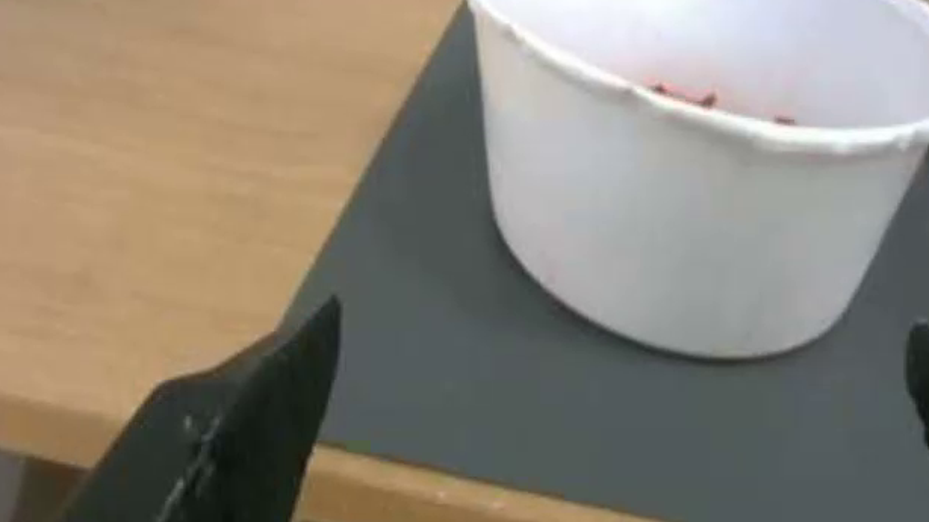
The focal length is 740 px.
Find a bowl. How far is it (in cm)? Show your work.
Pixel: (713, 232)
Edges: (480, 66), (901, 200)
Apparent size = sqrt((901 - 480)^2 + (200 - 66)^2) = 442 px
Real size ≈ 17.8 cm
Distance from the camera = focal length * real size / apparent size = 740 * 17.8 / 442 = 29.8 cm
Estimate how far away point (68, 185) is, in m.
0.357
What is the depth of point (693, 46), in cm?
43.8
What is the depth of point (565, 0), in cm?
41.9
